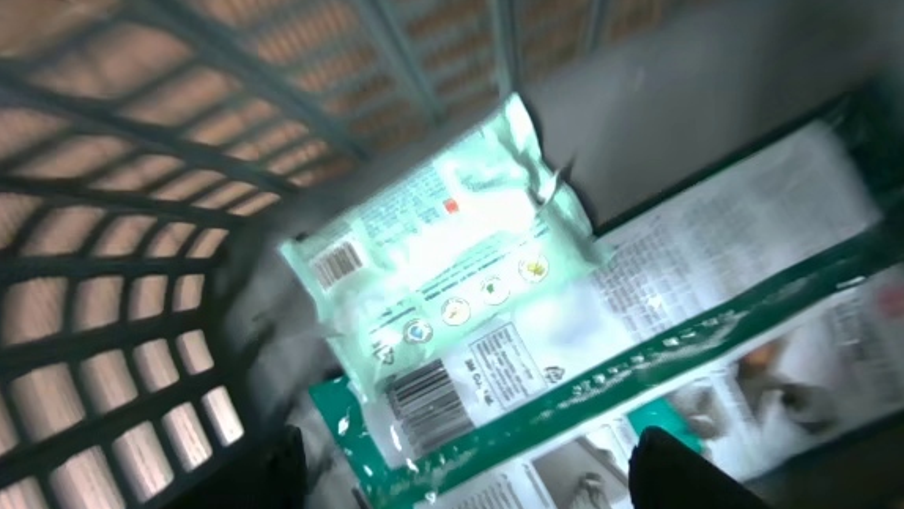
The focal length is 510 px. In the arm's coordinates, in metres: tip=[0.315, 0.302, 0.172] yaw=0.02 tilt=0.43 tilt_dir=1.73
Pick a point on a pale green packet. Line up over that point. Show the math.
Pale green packet: pixel (468, 240)
Spot straight below the gripper: (481, 340)
Offset right in the picture ≈ -0.006 m
Offset up in the picture ≈ 0.045 m
Picture right, in the arm's axes = (cos(yaw), sin(yaw)) = (cos(0.02), sin(0.02)) = (1.000, 0.020)
Picture up, in the arm's axes = (-sin(yaw), cos(yaw)) = (-0.020, 1.000)
Move = offset right × picture right + offset up × picture up = -0.006 × (1.000, 0.020) + 0.045 × (-0.020, 1.000) = (-0.007, 0.045) m
Target = tip + move = (0.315, 0.302) + (-0.007, 0.045) = (0.308, 0.347) m
Distance to move = √((-0.007)² + 0.045²) = 0.046 m
Already lined up (within 0.02 m)? 0.046 ≥ 0.02, so no
